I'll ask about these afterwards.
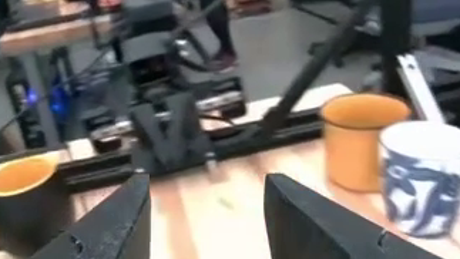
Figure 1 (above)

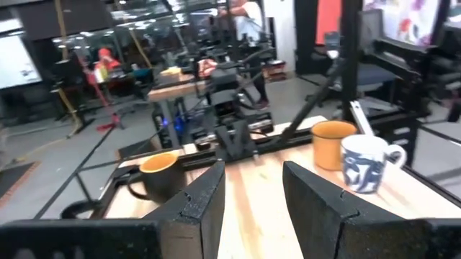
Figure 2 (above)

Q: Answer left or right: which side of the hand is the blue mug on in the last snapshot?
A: right
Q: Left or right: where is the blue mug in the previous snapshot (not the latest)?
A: right
